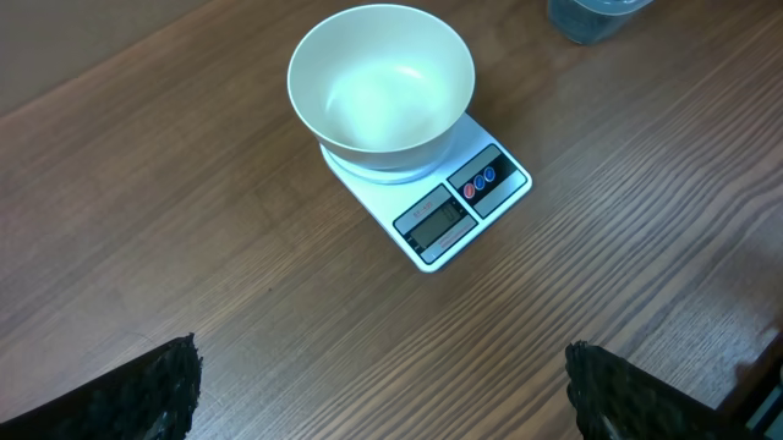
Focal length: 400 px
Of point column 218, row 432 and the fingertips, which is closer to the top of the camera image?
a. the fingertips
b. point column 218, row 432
a. the fingertips
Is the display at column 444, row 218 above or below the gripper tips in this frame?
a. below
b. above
b. above
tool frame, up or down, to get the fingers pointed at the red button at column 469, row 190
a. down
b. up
a. down
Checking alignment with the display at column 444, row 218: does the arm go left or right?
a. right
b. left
a. right
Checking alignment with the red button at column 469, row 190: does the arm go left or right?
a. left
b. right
b. right
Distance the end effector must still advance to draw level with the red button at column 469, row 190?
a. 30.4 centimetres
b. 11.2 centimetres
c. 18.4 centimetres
a. 30.4 centimetres
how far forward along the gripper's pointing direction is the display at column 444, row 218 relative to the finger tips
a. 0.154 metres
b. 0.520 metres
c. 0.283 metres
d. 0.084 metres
c. 0.283 metres
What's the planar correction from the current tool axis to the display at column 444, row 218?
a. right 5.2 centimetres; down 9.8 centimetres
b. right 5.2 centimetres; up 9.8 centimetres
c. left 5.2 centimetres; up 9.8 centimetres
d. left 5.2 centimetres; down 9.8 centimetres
a. right 5.2 centimetres; down 9.8 centimetres
